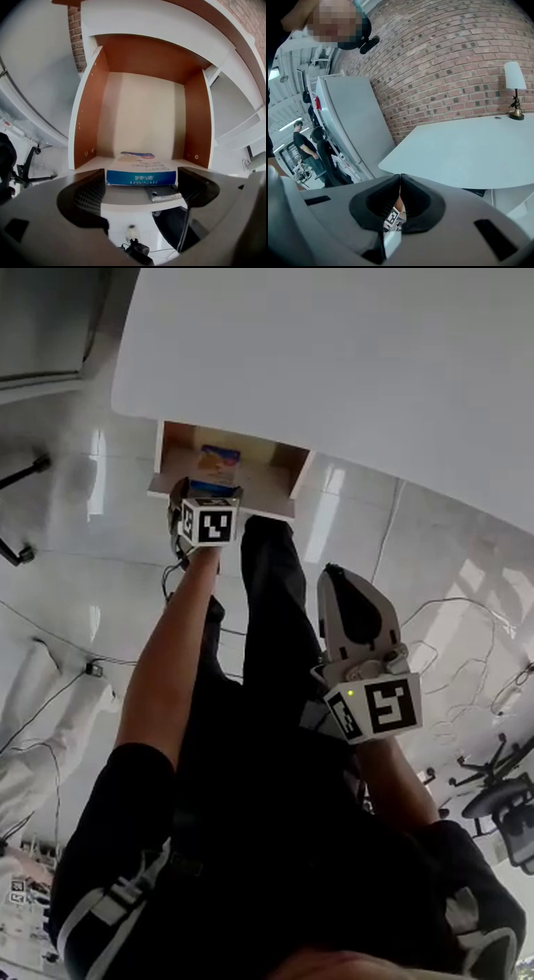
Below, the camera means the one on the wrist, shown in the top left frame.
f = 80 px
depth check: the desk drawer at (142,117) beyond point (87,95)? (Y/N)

Y

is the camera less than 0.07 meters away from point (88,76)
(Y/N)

N

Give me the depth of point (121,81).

0.232 meters

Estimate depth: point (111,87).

0.231 meters

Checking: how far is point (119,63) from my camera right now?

0.198 meters

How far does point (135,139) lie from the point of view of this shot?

0.221 meters

